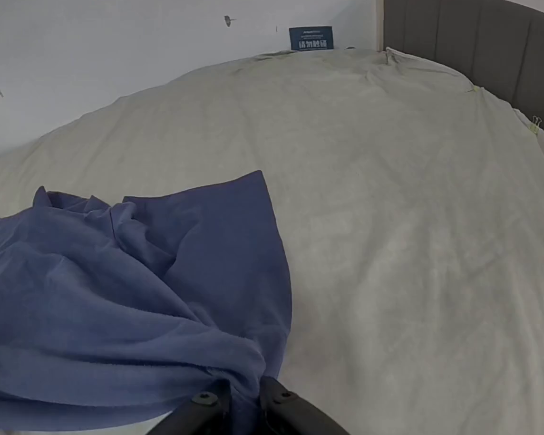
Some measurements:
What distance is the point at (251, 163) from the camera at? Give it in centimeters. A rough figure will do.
35 centimeters
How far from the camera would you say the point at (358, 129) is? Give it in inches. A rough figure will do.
16 inches
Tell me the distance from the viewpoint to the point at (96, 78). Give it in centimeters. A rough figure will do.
81 centimeters
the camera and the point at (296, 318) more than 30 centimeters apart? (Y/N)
N
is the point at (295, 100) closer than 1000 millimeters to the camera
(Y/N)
Y
